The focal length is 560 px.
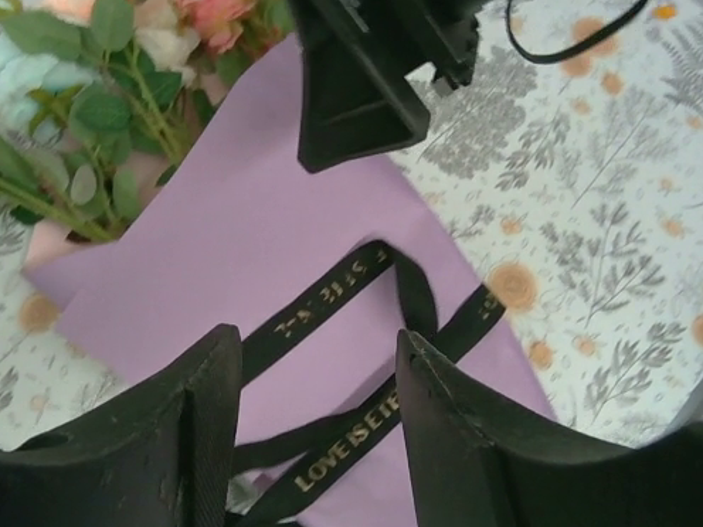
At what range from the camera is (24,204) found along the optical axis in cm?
38.5

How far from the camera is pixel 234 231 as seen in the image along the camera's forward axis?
0.375 m

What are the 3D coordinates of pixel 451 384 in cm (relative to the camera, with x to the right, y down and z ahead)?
(1.8, 2.2, 10.2)

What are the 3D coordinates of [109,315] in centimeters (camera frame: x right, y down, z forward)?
(-15.5, 3.3, 34.5)

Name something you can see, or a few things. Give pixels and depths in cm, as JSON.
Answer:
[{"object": "ribbon", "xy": [353, 429], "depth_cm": 34.4}, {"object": "paper", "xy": [275, 240], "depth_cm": 38.0}]

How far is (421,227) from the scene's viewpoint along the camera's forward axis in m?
0.404

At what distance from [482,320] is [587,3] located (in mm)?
377

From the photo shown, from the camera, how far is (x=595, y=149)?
1.641 feet

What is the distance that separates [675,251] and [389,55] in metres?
0.355

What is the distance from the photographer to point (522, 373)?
0.377m

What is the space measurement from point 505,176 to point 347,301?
192mm

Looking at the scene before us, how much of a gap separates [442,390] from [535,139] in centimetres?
44.2

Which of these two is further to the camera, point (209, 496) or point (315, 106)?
point (315, 106)

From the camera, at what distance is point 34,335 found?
375mm

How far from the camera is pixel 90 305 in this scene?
1.128ft

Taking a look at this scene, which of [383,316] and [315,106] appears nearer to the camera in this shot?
[315,106]

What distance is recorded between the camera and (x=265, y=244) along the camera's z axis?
378mm

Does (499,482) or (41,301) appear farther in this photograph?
(41,301)
